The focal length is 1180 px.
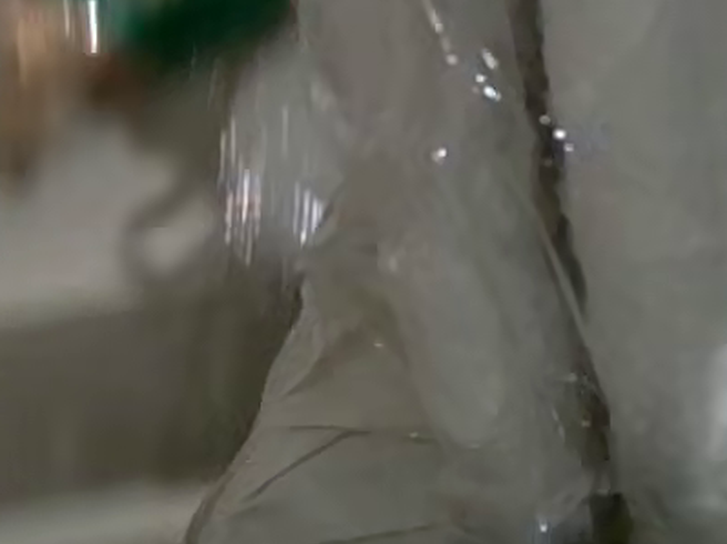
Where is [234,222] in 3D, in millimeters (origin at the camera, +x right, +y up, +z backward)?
(-50, 20, -474)

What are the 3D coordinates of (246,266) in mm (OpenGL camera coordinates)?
(-45, 3, -481)

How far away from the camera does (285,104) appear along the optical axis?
437 mm

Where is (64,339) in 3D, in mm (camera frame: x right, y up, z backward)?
(-116, -26, -483)

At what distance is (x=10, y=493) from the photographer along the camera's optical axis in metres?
0.387

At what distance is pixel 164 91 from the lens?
450mm

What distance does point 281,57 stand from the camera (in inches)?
16.86

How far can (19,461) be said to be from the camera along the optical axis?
40.6cm

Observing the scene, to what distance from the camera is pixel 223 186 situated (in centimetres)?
46.7

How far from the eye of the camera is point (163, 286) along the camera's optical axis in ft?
1.605

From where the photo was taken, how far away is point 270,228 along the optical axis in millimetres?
464

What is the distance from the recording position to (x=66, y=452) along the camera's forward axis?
0.408 meters
